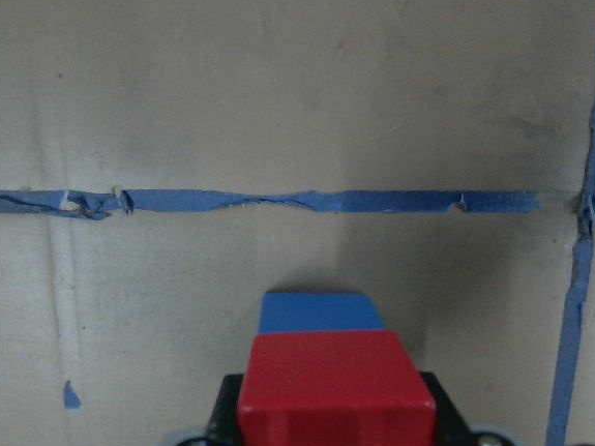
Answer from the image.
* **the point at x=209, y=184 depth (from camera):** 8.4 inches.
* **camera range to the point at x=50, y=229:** 8.5 inches.
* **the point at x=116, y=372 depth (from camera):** 9.0 inches.
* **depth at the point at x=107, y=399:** 9.2 inches.
